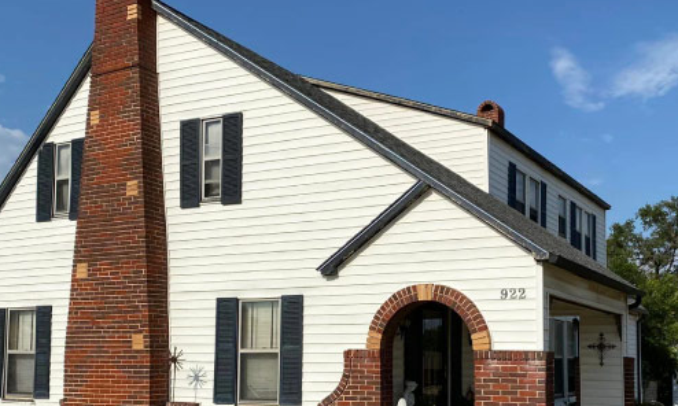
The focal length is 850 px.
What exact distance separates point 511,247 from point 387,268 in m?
1.87

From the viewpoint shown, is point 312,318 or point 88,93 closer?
point 312,318

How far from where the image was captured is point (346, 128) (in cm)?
1286

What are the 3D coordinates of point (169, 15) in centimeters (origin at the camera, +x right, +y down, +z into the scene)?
(-286, -316, 1467)

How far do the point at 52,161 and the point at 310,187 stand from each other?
534 cm

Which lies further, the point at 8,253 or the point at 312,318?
the point at 8,253

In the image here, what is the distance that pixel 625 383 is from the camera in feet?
52.5

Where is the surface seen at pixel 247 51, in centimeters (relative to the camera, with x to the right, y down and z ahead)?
(-164, -273, 1559)

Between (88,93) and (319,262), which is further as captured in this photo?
(88,93)

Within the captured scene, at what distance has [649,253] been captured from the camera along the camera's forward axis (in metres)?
51.8

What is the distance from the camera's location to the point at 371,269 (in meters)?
12.1

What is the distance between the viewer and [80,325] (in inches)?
553

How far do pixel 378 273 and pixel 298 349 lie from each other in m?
1.70

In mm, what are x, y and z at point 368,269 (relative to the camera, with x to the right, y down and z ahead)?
(421, 948, 12112)

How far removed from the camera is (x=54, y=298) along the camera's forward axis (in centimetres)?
1490

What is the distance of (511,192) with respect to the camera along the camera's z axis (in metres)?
17.0

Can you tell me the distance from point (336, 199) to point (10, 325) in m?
6.76

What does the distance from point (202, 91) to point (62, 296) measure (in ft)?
14.2

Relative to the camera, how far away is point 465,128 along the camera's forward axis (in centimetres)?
1641

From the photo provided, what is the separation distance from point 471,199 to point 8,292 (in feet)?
28.8

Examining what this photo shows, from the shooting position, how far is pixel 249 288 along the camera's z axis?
1322 centimetres
